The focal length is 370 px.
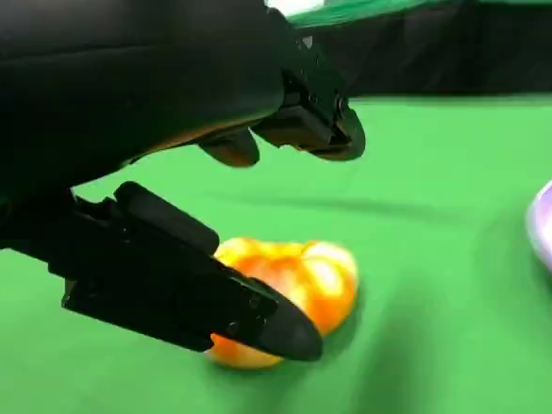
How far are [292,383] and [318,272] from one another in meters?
0.059

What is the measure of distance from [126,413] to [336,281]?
132 millimetres

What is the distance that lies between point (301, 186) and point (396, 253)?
14.3 centimetres

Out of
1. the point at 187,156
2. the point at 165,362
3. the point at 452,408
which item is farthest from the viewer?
the point at 187,156

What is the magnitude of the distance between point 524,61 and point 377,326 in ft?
2.293

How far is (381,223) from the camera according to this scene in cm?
29.0

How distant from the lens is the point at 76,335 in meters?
0.261

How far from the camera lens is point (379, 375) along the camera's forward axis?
0.182 meters

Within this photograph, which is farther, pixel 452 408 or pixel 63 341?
pixel 63 341

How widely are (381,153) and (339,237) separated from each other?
0.151 meters

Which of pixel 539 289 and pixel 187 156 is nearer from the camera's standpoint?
pixel 539 289

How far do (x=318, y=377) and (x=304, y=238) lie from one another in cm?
12.5

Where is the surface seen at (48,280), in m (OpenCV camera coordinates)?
(-0.201, 0.066, 0.334)

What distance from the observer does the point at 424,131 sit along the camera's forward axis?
0.420 metres

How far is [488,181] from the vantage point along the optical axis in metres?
0.304

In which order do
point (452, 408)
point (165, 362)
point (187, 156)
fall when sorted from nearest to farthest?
point (452, 408) → point (165, 362) → point (187, 156)

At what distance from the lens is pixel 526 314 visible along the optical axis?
0.191 metres

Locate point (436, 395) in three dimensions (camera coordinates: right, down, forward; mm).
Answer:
(74, 88, 166)

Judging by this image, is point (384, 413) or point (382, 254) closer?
point (384, 413)

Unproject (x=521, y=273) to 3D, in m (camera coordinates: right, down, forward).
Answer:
(0.147, 0.040, 0.215)

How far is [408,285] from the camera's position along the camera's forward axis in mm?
229

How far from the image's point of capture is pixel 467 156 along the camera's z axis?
1.142 ft

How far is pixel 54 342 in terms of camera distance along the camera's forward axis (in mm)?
260
